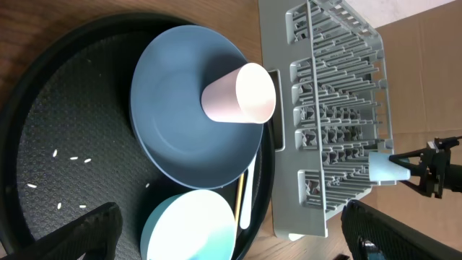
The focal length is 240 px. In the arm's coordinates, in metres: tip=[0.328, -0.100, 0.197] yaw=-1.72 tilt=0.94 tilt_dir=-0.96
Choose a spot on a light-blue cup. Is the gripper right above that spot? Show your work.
Light-blue cup: pixel (190, 226)
Going straight down, the gripper lands at: (92, 180)
Gap right in the image ≈ 0.117 m
Gap up in the image ≈ -0.063 m
Image right, in the arm's axes = (cos(yaw), sin(yaw)) = (cos(-1.72), sin(-1.72)) = (-0.149, -0.989)
Image up, in the arm's axes = (-sin(yaw), cos(yaw)) = (0.989, -0.149)
Move = gap right × image right + gap up × image up = 0.117 × (-0.149, -0.989) + (-0.063) × (0.989, -0.149) = (-0.080, -0.106) m
Goal = tip + move = (0.328, -0.100) + (-0.080, -0.106) = (0.248, -0.206) m
Distance to move = √((-0.080)² + (-0.106)²) = 0.133 m
Lined up (within 0.02 m)? 0.133 ≥ 0.02, so no
